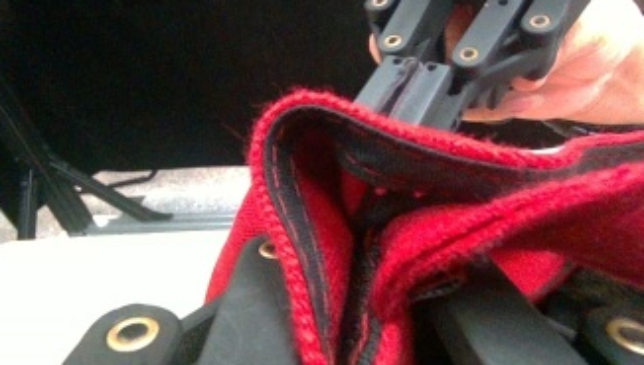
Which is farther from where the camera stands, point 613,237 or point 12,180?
point 12,180

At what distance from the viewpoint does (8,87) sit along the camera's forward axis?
4.077 ft

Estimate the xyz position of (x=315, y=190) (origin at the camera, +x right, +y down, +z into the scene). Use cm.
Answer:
(-0.1, 0.1, 7.9)

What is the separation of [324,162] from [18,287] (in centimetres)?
57.4

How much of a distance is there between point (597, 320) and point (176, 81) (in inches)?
53.29

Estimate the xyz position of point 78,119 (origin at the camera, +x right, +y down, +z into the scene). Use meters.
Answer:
(-0.825, -0.213, 1.395)

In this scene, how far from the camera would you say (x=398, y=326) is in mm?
68

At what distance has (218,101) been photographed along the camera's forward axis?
1308 millimetres

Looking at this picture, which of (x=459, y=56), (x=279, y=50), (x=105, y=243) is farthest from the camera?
(x=279, y=50)

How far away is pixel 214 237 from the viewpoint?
1.713 feet

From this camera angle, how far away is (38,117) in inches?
53.70

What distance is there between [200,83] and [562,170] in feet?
4.307

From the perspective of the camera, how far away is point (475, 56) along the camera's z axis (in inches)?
5.58

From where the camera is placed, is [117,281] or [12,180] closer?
[117,281]

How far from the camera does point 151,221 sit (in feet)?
5.027

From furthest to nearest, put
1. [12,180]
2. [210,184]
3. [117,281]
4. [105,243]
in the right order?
[210,184]
[12,180]
[105,243]
[117,281]

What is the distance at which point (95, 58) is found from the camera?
1.262 meters

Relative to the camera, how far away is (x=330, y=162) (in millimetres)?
81

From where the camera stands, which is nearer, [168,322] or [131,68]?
[168,322]

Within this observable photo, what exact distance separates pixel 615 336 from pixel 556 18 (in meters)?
0.114

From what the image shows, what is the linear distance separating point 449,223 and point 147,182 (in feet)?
6.119

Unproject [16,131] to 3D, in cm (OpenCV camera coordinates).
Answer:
(-95.2, -16.0, 127.5)
